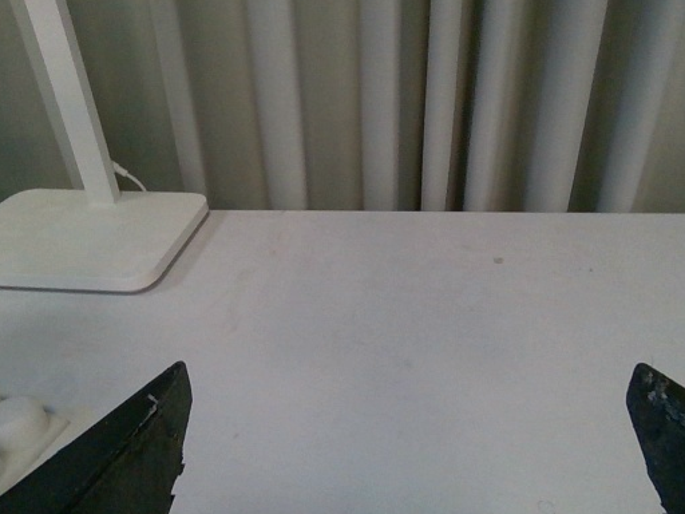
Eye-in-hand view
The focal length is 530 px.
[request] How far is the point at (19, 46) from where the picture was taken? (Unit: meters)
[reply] 0.522
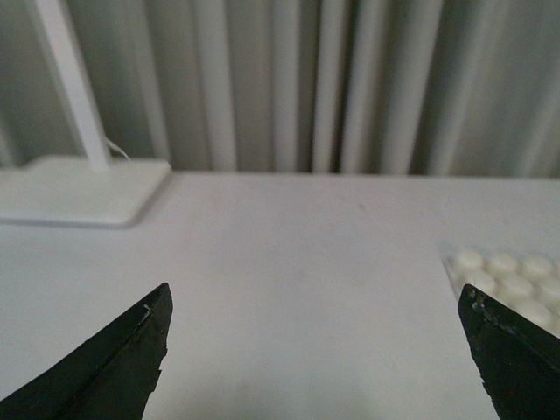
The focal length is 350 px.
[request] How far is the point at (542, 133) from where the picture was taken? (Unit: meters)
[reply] 0.503
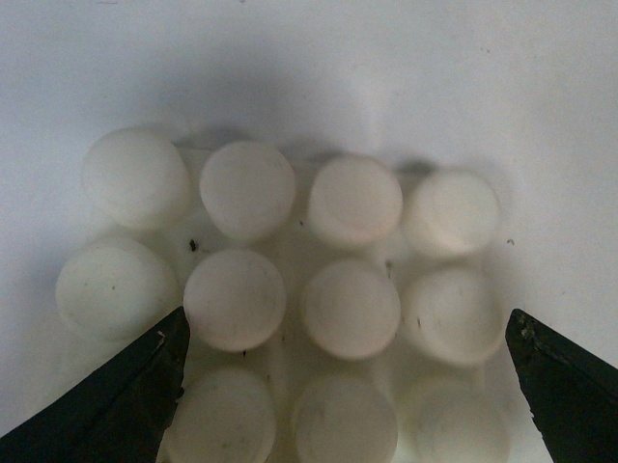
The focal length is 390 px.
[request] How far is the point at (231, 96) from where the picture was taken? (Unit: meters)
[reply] 0.131
